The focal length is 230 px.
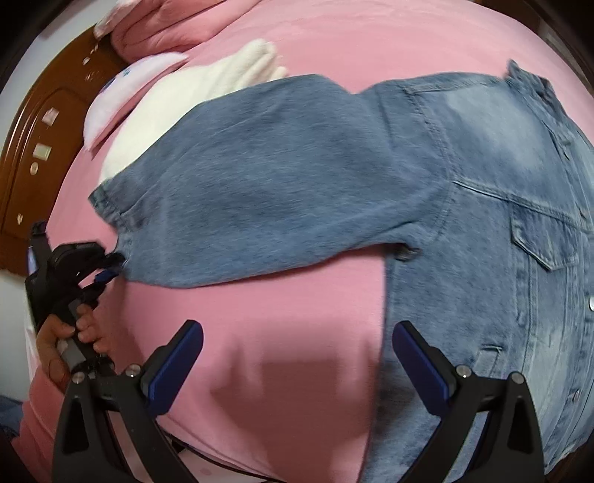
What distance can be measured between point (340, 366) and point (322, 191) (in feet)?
0.462

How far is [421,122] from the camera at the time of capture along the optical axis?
0.601 feet

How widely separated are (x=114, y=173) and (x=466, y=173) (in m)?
0.398

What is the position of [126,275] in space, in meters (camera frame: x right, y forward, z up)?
(-0.226, 0.238, -0.028)

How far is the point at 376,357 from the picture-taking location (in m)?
0.150

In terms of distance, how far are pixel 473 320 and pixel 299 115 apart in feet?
0.765

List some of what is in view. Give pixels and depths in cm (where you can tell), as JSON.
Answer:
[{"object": "pink bed cover", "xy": [282, 334], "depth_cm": 17.5}, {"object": "folded white garment", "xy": [207, 88], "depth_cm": 19.6}, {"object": "wooden headboard", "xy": [48, 122]}, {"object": "blue denim jacket", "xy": [482, 208], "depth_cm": 14.9}]

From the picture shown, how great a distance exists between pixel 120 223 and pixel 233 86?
9.00 inches

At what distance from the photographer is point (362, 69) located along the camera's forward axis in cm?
23.4

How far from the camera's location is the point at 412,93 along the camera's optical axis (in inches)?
7.68

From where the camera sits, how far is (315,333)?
169mm

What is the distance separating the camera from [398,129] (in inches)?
7.40

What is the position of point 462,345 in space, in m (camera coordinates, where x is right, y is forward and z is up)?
(0.128, 0.131, -0.071)

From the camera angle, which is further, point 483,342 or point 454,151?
point 454,151

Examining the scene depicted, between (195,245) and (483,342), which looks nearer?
(483,342)

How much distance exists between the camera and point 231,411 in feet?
0.551

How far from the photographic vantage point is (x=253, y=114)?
18.5cm
